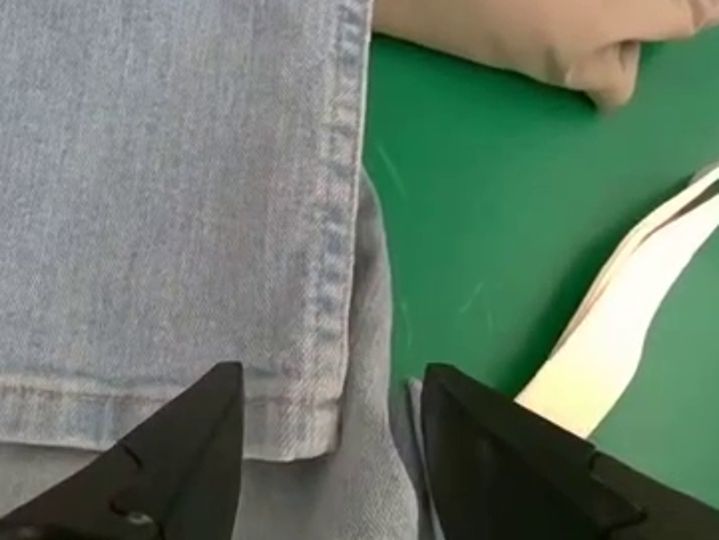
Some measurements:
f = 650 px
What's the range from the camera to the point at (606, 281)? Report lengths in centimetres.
24.3 centimetres

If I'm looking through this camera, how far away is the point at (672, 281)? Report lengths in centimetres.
25.6 centimetres

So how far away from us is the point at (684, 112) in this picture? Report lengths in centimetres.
30.5 centimetres

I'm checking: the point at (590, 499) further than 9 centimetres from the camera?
no

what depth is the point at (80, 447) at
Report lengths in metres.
0.152 metres

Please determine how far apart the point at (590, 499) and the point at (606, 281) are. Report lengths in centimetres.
18.9 centimetres

